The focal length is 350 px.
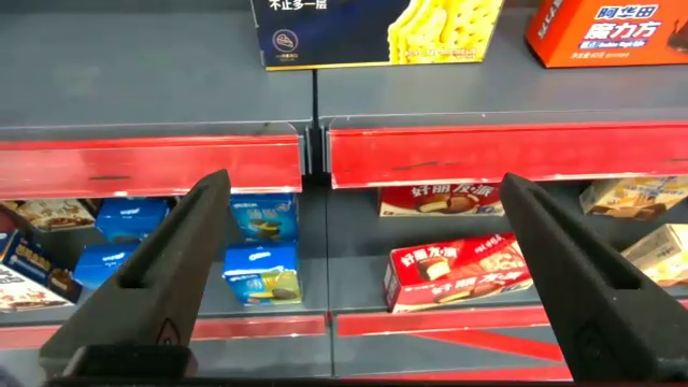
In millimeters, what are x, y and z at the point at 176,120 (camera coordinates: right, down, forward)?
(-105, -45, 222)

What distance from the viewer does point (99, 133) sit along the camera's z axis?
21.9cm

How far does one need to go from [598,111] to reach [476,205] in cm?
40.2

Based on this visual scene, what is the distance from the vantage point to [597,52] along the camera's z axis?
23.9 centimetres

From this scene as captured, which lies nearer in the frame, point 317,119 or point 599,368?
point 599,368

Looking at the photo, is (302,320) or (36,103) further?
(302,320)

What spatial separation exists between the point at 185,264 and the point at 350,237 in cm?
53.7

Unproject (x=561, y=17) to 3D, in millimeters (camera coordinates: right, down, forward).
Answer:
(143, -114, 226)

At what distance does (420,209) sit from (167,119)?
0.48 meters

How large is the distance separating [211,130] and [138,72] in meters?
0.08

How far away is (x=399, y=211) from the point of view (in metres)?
0.63

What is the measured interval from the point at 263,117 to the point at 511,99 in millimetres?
162

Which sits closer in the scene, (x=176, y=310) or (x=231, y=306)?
(x=176, y=310)

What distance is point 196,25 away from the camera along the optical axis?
0.28 m

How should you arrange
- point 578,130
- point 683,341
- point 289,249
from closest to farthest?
1. point 683,341
2. point 578,130
3. point 289,249

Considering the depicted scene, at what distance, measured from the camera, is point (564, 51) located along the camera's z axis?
0.24 meters

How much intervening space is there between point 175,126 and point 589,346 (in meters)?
0.23

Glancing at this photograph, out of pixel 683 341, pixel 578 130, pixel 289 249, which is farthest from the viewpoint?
pixel 289 249

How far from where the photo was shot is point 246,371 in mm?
562

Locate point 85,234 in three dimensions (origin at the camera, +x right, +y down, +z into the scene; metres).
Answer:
(-0.444, 0.074, 0.602)

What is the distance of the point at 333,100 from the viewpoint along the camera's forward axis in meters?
0.23

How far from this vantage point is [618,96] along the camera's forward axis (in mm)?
232

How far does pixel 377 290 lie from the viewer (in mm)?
565
